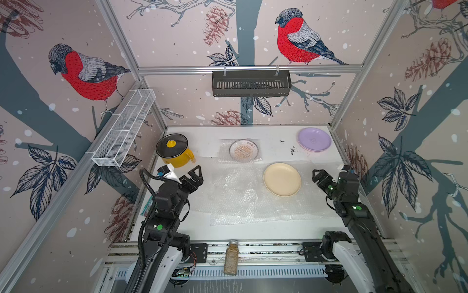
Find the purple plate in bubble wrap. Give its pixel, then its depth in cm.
(313, 139), 113.9 cm
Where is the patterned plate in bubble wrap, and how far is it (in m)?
(240, 150), 1.090 m
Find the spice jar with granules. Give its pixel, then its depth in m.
(230, 259), 0.691 m
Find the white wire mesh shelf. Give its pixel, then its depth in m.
(113, 149), 0.718 m
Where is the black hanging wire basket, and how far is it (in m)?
(232, 85), 1.080 m
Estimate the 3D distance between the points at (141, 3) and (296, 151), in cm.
106.1
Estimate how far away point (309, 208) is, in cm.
84.7
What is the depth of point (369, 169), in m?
0.914
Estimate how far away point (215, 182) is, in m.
0.943
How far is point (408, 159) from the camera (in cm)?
68.1
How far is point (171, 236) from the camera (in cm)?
53.4
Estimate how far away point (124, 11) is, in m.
0.765
